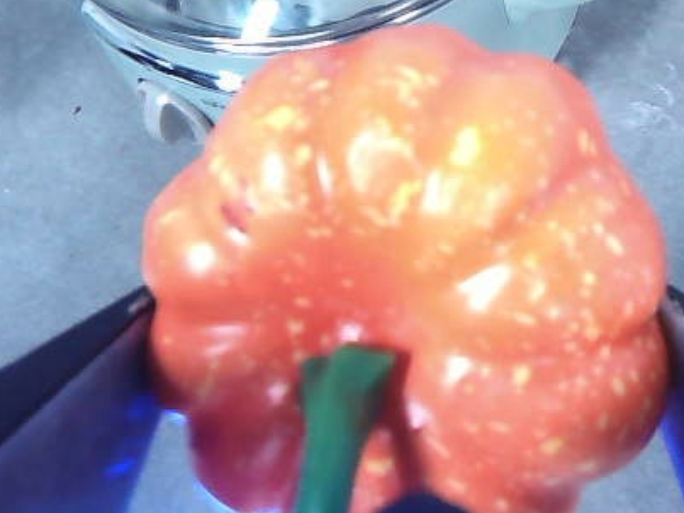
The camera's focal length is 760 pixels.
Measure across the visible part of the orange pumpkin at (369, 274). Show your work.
Real size ~ 6.9 cm
Opposite edges: (145, 234), (658, 327)
Size in the image = sqrt((658 - 145)**2 + (327 - 234)**2) = 521 px
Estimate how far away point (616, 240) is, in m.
0.09
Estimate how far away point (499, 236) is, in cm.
9.0
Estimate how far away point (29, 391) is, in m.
0.08
